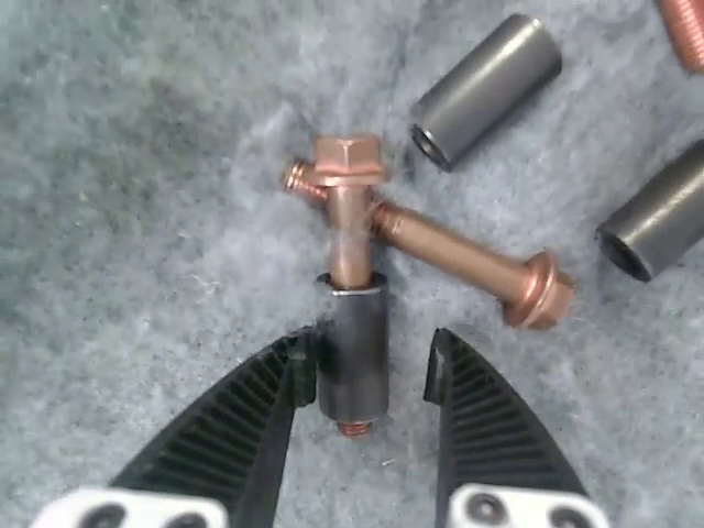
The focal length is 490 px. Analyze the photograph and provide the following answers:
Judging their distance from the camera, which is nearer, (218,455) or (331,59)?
(218,455)

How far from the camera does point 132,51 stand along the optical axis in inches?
4.79

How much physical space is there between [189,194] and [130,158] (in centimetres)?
1.7

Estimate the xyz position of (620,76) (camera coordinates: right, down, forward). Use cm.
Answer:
(6.6, -4.8, 12.7)

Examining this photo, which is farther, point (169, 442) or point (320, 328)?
point (320, 328)

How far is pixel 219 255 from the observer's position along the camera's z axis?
128 mm

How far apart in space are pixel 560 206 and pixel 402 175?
0.042 metres

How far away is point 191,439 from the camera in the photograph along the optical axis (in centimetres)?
8.9

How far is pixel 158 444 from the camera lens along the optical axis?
3.43 inches

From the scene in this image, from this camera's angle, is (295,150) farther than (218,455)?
Yes

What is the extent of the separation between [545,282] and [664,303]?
1.49 inches

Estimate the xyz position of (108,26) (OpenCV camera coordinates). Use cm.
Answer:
(-6.2, -5.8, 12.1)

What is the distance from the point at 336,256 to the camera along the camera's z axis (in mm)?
122

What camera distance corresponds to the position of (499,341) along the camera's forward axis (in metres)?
0.133

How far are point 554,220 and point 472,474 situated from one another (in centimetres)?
7.2

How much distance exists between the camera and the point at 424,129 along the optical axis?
117mm

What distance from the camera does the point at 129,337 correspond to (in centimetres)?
13.0

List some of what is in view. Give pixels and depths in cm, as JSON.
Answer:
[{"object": "sleeved bolt", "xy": [354, 375], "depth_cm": 12.3}, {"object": "empty sleeve", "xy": [484, 87], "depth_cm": 11.6}]
